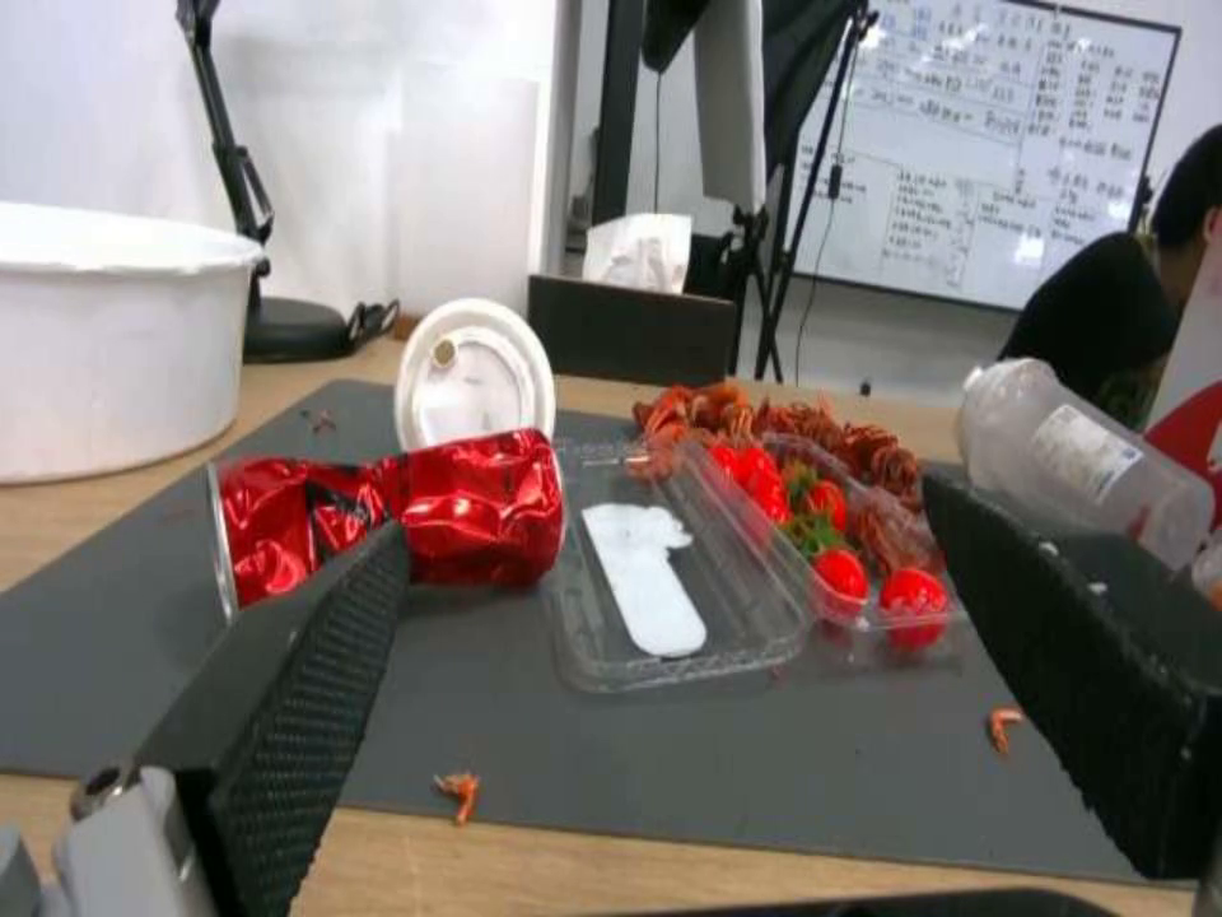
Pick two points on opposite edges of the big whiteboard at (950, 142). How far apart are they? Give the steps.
Actual size ~ 122.8 cm
Edges: (843, 123), (1142, 176)
Size in pixels = sqrt((1142 - 843)**2 + (176 - 123)**2) = 304 px
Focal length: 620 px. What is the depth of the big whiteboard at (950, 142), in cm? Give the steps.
Depth = focal length * actual size / size in pixels = 620 * 122.8 / 304 = 250.4 cm
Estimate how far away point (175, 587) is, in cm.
25.6
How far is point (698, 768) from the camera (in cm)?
20.3
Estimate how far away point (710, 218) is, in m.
2.479
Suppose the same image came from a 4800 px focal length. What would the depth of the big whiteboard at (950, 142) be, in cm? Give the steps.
Depth = focal length * actual size / size in pixels = 4800 * 122.8 / 304 = 1938.9 cm
